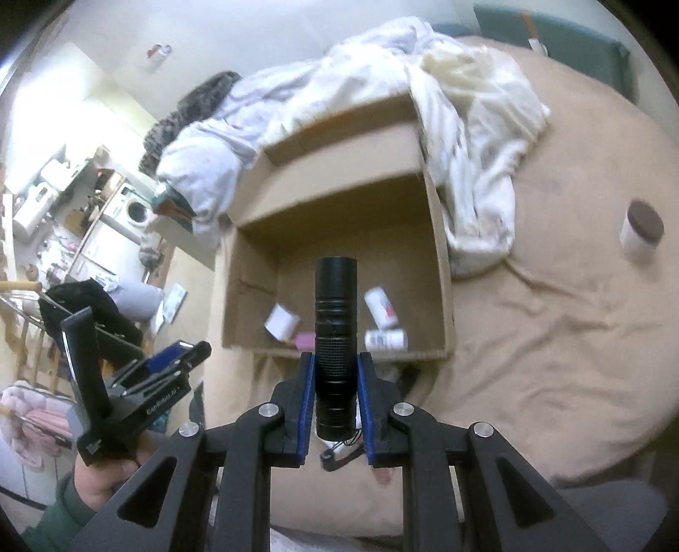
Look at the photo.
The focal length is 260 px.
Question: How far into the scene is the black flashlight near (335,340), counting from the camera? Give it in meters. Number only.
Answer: 0.109

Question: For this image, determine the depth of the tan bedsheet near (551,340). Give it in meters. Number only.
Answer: 0.215

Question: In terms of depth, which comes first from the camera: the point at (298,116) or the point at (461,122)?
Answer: point at (461,122)

